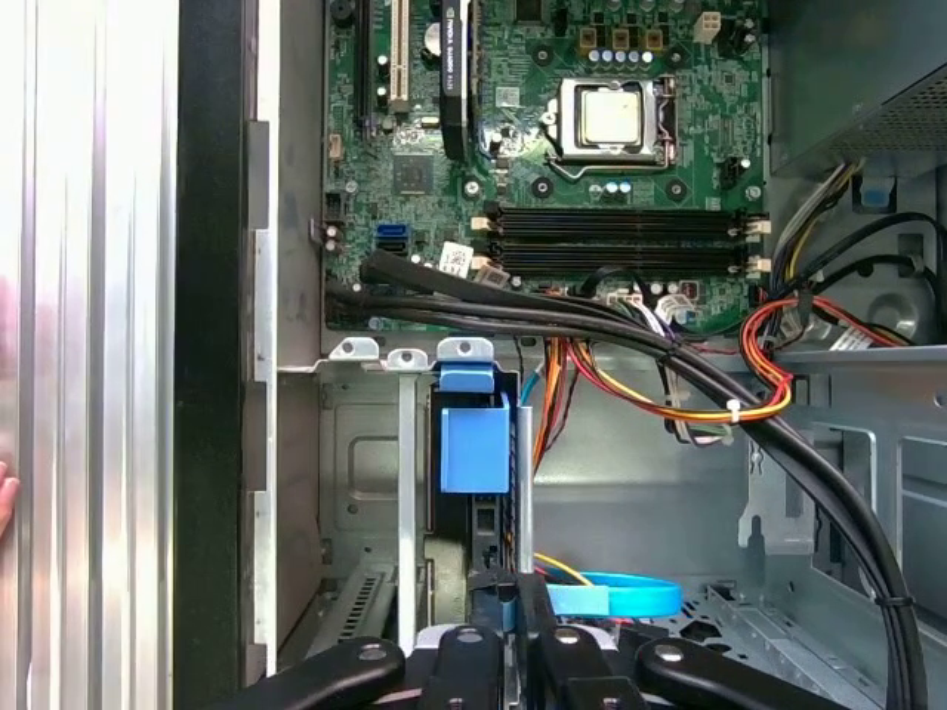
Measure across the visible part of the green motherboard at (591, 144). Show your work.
Actual size ≈ 24.3 cm
Opposite edges: (326, 144), (762, 144)
Apparent size = 762 - 326 = 436 px
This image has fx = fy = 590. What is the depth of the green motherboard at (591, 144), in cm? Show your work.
Depth = focal length * actual size / apparent size = 590 * 24.3 / 436 = 32.9 cm
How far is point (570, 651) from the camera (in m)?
0.104
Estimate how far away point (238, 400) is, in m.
0.163
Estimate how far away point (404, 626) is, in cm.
18.2
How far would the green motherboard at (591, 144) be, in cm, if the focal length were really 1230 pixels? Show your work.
Depth = focal length * actual size / apparent size = 1230 * 24.3 / 436 = 68.6 cm
